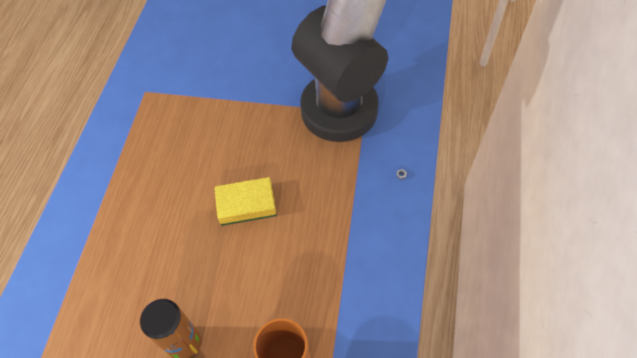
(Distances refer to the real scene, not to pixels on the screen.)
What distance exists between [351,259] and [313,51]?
336 millimetres

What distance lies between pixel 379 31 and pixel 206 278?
0.61m

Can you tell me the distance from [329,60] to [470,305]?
0.82m

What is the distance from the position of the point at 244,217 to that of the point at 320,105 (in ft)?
0.79

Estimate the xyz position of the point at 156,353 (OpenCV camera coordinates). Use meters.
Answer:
(-0.241, 0.259, 0.825)

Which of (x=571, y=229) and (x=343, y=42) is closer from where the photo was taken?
(x=571, y=229)

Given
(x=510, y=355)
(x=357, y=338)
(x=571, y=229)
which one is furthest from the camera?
(x=510, y=355)

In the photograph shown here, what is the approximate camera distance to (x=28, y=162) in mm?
1926

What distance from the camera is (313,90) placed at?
1025 mm

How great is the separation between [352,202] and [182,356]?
1.193 ft

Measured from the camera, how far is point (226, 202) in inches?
36.09

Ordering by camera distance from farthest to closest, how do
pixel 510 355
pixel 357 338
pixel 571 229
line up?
pixel 510 355 > pixel 357 338 > pixel 571 229

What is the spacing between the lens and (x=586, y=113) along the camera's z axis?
748 millimetres

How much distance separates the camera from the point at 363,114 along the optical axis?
99.4 cm

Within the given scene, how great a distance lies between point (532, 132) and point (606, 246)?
45.0 cm

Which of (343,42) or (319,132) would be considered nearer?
(343,42)

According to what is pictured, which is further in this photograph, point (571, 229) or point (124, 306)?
point (124, 306)

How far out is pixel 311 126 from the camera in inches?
39.20

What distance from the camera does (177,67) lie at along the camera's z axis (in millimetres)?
1112

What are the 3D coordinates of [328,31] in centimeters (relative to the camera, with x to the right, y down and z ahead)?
(1.6, -22.6, 84.9)

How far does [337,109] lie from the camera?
970 mm

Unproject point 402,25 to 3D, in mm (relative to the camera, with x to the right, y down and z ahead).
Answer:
(175, -317, 1151)

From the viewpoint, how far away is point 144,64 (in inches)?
44.08
